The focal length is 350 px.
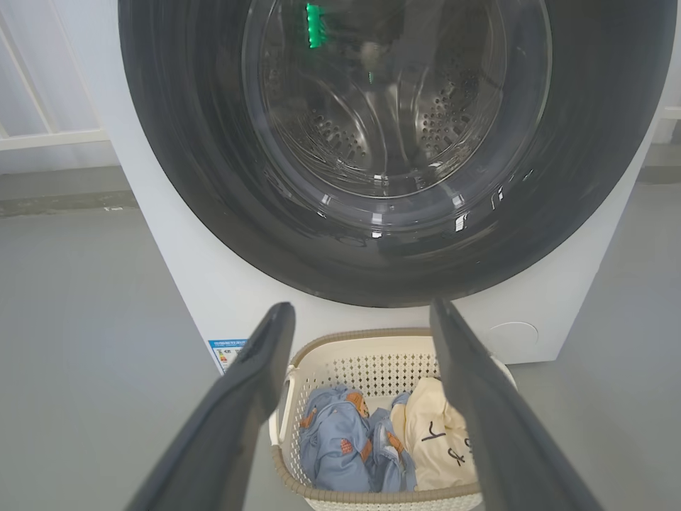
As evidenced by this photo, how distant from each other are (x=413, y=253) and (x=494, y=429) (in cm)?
34.6

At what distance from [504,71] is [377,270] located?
0.253m

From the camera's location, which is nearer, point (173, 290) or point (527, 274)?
point (527, 274)

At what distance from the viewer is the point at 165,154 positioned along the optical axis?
0.349 metres

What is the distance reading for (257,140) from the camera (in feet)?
1.222

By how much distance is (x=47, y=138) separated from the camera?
3.673 feet

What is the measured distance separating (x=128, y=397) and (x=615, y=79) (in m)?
0.795

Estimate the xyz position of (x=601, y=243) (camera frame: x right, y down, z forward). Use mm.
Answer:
(340, -16, 429)

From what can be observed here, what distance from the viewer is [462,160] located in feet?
1.353

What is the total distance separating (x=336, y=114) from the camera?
0.399 m

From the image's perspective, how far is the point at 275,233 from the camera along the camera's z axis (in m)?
0.400

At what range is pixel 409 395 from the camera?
543mm

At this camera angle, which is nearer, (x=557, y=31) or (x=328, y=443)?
(x=557, y=31)

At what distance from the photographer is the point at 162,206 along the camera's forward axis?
1.362 ft

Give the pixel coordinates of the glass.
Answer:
[386,106]

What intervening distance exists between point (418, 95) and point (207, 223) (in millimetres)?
270

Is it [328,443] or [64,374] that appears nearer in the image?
[328,443]

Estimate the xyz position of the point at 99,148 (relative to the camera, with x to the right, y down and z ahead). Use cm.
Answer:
(-81.1, -36.1, 123.5)
